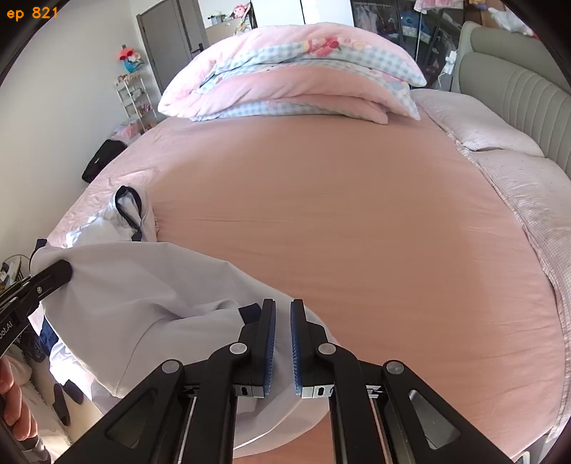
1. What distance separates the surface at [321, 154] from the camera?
Approximately 0.457 m.
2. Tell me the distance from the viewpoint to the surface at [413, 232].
Approximately 0.284 m.
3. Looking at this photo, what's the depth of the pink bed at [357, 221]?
Approximately 0.314 m.
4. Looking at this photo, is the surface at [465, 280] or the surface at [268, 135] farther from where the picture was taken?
The surface at [268, 135].
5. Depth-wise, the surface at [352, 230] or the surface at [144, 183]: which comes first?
The surface at [352, 230].
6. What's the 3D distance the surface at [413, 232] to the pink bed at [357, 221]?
Approximately 0.088 m.
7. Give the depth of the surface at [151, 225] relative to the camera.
Approximately 0.344 m.
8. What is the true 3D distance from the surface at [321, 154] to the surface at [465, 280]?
Approximately 0.383 m.
